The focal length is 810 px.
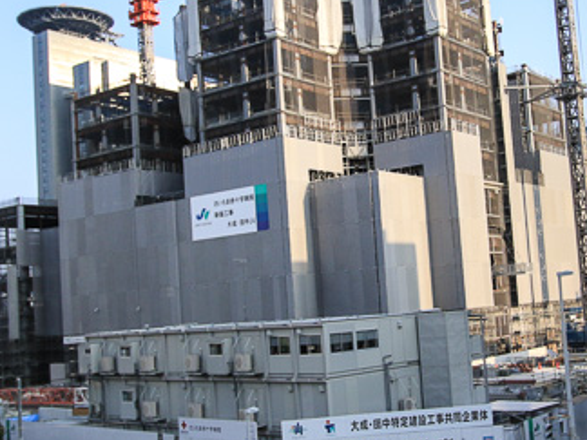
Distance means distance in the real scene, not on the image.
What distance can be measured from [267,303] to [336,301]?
531 cm

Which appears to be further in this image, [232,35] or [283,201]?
[232,35]

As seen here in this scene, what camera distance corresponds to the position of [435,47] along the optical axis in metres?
70.4

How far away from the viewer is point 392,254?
60.7 m

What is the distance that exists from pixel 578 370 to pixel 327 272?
76.0ft

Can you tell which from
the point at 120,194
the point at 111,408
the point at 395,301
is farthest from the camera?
the point at 120,194

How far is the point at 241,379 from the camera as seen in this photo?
119 ft

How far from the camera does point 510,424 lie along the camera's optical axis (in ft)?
107

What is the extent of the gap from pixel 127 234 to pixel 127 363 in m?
32.8

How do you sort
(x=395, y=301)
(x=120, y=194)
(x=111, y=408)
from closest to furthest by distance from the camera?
(x=111, y=408)
(x=395, y=301)
(x=120, y=194)

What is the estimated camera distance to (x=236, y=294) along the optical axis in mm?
64350

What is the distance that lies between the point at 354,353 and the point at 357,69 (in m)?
48.5

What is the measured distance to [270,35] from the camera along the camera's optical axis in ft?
225

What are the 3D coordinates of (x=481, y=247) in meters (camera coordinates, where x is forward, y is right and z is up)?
(66.43, 15.55, -2.23)

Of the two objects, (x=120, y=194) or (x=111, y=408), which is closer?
(x=111, y=408)

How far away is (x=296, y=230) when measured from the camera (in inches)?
2447

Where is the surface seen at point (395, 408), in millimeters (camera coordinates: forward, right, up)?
(35847, 4576, -8385)

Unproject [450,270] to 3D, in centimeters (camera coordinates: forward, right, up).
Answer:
(6509, 1271, -409)

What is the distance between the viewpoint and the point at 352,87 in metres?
77.8

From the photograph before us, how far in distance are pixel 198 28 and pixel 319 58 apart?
11.6 m

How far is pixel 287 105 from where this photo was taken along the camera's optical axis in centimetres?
6948

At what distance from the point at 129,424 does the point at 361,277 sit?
24.9 m

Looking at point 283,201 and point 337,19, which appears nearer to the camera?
point 283,201
